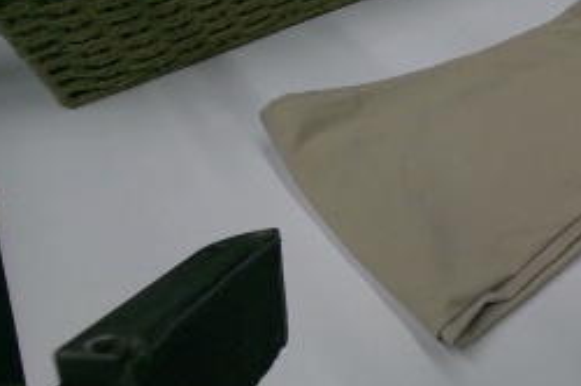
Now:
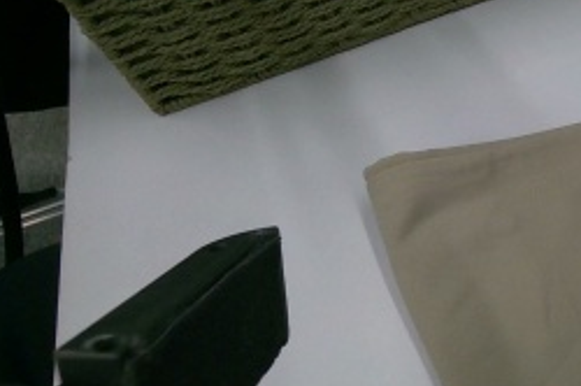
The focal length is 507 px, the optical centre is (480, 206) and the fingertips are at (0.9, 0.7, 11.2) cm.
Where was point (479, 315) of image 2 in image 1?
[358, 188]
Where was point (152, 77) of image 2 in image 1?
[61, 73]
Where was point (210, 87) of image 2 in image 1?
[115, 81]
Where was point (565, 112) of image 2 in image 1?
[410, 67]
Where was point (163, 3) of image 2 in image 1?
[71, 7]
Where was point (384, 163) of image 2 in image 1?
[275, 103]
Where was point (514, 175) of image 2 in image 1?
[375, 104]
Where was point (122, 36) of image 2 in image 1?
[34, 35]
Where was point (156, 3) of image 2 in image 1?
[65, 7]
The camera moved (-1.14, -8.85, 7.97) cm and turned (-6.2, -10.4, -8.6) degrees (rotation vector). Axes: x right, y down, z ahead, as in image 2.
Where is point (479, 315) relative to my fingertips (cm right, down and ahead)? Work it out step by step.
In image 1: (358, 188)
Lens distortion: small
Corrected for the turn = (358, 188) rotated by (6.2, 10.4, 8.6) degrees = (459, 123)
Shift in y = 123 − 315 = -192 px
Pixels from centre = 123 − 206 = -83 px
Depth = (focal length × move down − pixels from centre × move ahead) / shift = (507 × (-8.85) − (-83) × 7.97) / (-192) = (-4486.95 − (-661.51)) / (-192) = -3825.44 / (-192) = 19.9 cm
Right of the camera = (x − centre x) × depth / focal length = (479 − 480) × 19.9 / 507 = 0.0 cm
Down from the camera = (y − centre y) × depth / focal length = (315 − 206) × 19.9 / 507 = 4.3 cm
From the fingertips = (right, down, depth) − fingertips = (0.0, 4.3, 19.9) − (0.9, 0.7, 11.2) = (-0.9, 3.6, 8.7) cm
Is that point where the fingertips would close? no
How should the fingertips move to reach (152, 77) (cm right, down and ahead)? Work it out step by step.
In image 1: (61, 73)
Lens distortion: small
Corrected for the turn = (61, 73) rotated by (6.2, 10.4, 8.6) degrees = (210, -19)
Shift in y = -19 − 77 = -96 px
Pixels from centre = -19 − 206 = -225 px
Depth = (focal length × move down − pixels from centre × move ahead) / shift = (507 × (-8.85) − (-225) × 7.97) / (-96) = (-4486.95 − (-1793.25)) / (-96) = -2693.7 / (-96) = 28.1 cm
Right of the camera ≈ -18.4 cm
Down from the camera ≈ -7.2 cm
From the fingertips = (right, down, depth) − fingertips = (-18.4, -7.2, 28.1) − (0.9, 0.7, 11.2) = (-19.3, -7.9, 16.9) cm
Is that point where the fingertips would close? no
